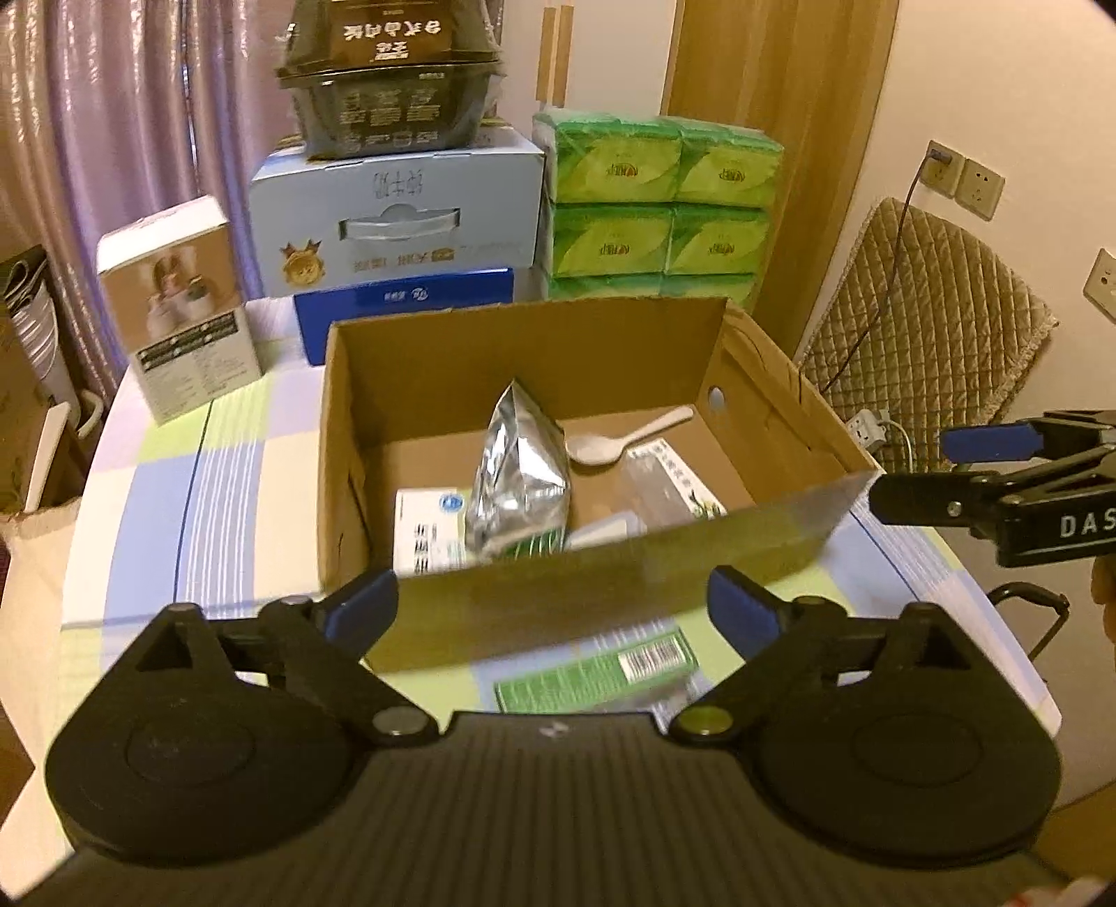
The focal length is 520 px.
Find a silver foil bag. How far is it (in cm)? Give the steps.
Location: (517, 511)
Edge pixels: (479, 463), (570, 487)
Span in the image = √((570 - 479)² + (487 - 463)²) = 94 px
Physical span ≈ 6.7 cm
Depth = focal length · physical span / span in the image = 520 · 6.7 / 94 = 37.1 cm
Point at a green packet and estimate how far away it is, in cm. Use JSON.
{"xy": [711, 241], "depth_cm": 53.2}
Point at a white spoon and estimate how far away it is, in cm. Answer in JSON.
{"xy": [586, 448], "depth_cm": 45.0}
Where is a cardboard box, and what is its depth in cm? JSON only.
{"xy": [331, 225], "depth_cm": 41.3}
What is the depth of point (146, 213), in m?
0.981
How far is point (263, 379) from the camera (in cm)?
49.4
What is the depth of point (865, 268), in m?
0.818
